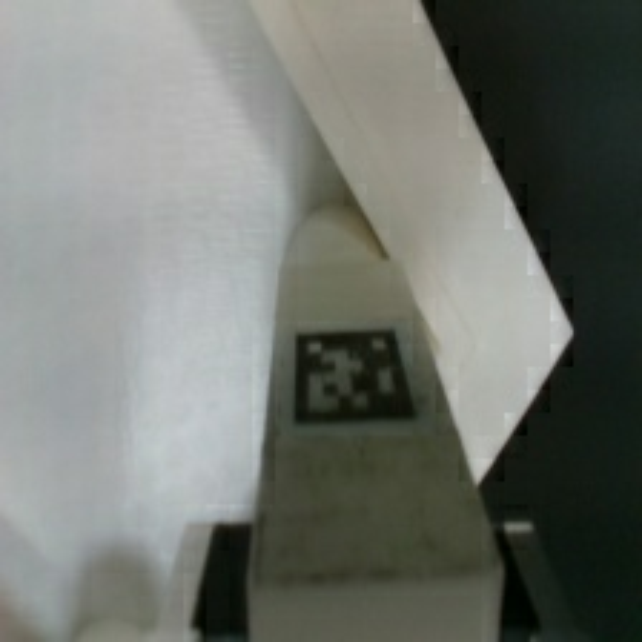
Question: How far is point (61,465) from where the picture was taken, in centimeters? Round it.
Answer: 15 centimeters

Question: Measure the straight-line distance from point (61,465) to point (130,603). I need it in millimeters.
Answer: 36 millimeters

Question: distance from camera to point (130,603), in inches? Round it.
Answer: 6 inches

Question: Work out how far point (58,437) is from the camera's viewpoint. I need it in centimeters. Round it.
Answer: 14 centimeters

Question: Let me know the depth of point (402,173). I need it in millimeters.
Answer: 108 millimeters

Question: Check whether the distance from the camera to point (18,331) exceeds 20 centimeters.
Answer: No

